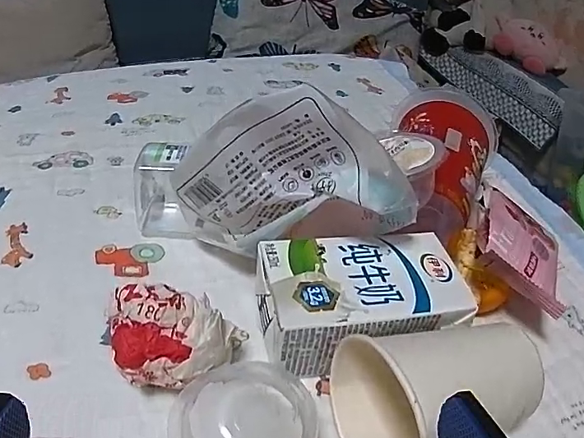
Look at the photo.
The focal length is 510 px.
Operator: Imagine showing someone this image flipped left-to-right; which object would they see farther right, the crumpled red-white wrapper or the tipped white paper cup?
Robot: The crumpled red-white wrapper.
Operator: Hit the crumpled red-white wrapper sideways toward the nearest side edge of the frame. Which way is that, right or left?
Robot: Left.
Operator: Suppose a robot must pull the tipped white paper cup, not push it, so it lines up with the image centre. Which side of the tipped white paper cup should the gripper hold, right or left?
Robot: Left.
